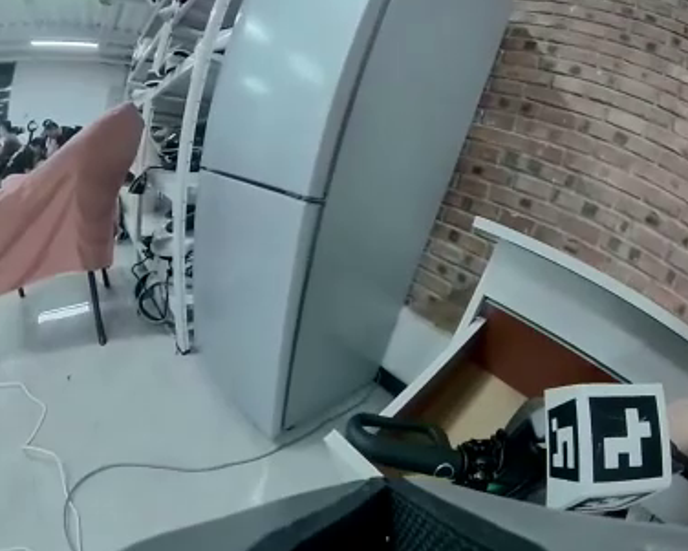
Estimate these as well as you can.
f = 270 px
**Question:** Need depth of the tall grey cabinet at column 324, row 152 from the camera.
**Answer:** 48.0 centimeters

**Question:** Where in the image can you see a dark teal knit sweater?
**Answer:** no dark teal knit sweater visible

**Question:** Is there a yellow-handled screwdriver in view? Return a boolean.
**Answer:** false

